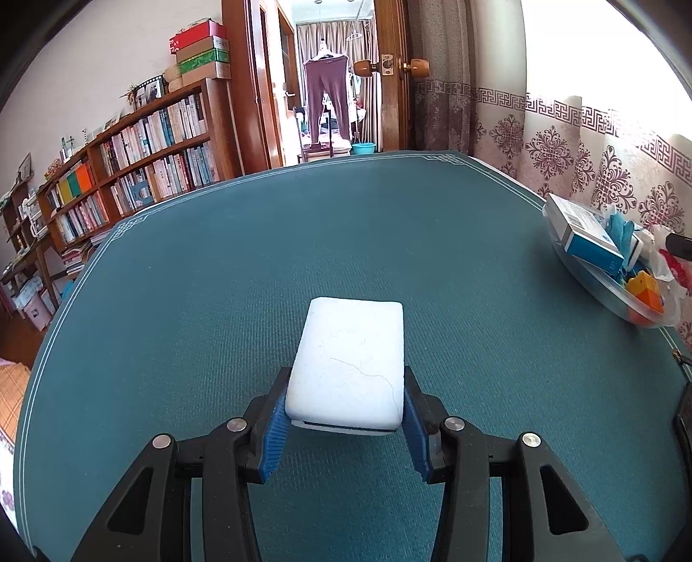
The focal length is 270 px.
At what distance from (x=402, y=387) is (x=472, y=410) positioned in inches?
2.42

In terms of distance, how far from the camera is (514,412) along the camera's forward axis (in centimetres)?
12.3

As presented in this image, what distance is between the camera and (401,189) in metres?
0.339

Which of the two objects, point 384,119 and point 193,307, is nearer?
point 193,307

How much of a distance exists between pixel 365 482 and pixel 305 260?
184mm

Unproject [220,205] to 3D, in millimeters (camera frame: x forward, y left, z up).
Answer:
(350, 191, 148)

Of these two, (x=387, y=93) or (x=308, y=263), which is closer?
(x=308, y=263)

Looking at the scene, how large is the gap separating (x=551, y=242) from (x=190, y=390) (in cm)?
38.0

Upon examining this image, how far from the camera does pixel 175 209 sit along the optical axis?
1.233 ft

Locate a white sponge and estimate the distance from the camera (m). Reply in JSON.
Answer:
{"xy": [348, 363], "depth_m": 0.105}

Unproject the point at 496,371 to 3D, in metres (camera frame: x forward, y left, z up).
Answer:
(0.144, -0.092, -0.042)

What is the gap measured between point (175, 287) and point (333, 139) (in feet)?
9.789

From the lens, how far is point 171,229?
0.317m

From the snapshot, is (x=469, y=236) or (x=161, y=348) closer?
(x=161, y=348)

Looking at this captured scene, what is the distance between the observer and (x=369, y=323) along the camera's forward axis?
118 mm

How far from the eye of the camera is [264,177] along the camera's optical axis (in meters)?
0.416

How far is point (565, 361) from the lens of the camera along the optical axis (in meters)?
0.139

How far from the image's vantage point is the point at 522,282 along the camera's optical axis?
19.8 cm

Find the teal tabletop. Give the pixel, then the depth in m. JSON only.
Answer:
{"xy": [260, 267], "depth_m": 0.232}
